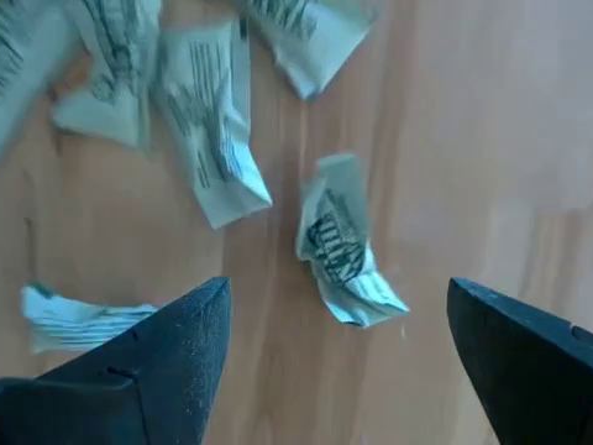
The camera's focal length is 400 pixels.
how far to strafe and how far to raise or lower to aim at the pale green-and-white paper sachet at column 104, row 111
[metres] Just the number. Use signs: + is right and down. -0.068, -0.046
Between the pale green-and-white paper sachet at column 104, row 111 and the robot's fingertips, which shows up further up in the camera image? The pale green-and-white paper sachet at column 104, row 111
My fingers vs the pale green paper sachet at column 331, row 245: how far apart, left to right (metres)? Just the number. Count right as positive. -0.003
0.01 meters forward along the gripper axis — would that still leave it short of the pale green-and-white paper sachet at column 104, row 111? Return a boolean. True
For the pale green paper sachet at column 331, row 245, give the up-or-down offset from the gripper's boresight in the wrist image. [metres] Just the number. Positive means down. -0.005
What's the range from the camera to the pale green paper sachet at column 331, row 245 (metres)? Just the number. 0.126
